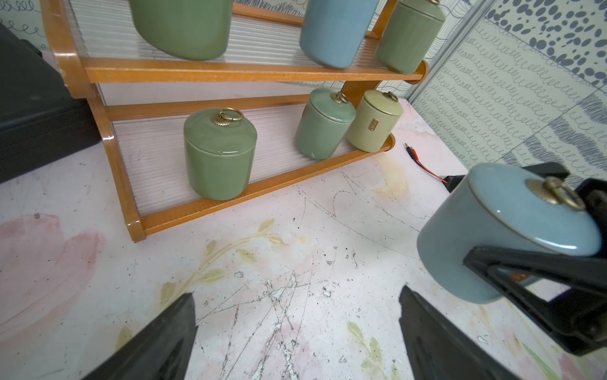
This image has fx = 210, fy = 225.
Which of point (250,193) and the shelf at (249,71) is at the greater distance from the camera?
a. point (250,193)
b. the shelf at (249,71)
a
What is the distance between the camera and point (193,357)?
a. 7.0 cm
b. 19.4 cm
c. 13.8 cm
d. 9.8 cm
b
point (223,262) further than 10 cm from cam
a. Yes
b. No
a
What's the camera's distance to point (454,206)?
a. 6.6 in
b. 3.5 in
a
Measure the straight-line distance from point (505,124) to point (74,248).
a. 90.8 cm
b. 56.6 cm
a
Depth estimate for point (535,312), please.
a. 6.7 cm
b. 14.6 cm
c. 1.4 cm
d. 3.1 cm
b
